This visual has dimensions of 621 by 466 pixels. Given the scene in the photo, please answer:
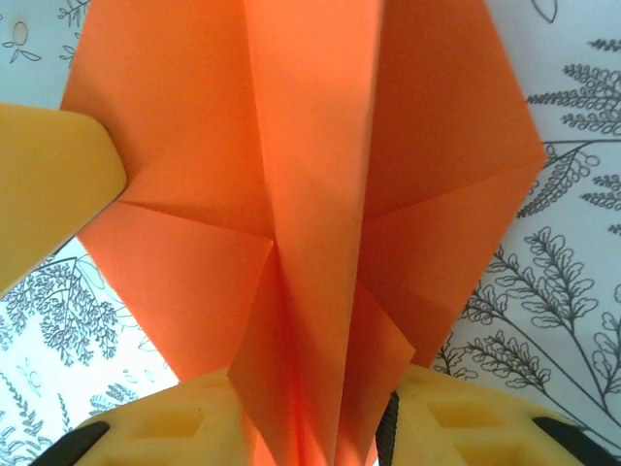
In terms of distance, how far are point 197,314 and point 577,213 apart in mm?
82

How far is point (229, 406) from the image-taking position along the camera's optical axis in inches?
2.66

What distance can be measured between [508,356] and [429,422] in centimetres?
3.4

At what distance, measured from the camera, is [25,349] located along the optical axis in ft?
0.540

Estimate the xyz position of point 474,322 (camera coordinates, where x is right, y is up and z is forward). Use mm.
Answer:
(37, -21, 86)

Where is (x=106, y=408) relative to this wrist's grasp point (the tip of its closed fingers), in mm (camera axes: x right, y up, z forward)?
(-82, -33, 54)

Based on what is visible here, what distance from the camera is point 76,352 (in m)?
0.150

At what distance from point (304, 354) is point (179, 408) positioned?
0.087 ft

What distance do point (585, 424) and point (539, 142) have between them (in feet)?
0.199

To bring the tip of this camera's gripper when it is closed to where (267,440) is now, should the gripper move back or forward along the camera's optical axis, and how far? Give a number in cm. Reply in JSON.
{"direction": "back", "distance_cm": 1.8}

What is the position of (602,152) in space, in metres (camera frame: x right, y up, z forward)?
(0.056, 0.015, 0.072)

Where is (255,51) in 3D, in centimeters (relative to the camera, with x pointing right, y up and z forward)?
(-1.1, 3.5, 7.4)

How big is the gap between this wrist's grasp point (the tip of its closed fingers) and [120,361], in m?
0.087

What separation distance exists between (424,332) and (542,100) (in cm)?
5.3

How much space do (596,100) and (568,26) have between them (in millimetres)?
15

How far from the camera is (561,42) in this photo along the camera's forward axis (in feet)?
0.238

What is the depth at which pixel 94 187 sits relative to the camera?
70 mm

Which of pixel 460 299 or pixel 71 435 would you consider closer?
pixel 71 435

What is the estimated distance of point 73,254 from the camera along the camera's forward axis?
142 millimetres

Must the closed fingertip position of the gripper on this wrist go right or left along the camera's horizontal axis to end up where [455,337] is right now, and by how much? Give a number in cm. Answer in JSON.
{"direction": "right", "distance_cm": 3.2}

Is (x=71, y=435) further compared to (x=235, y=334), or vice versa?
(x=235, y=334)

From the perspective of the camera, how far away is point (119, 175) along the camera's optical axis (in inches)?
2.97

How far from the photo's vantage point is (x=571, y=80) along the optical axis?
0.073 m

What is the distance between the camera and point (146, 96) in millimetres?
75
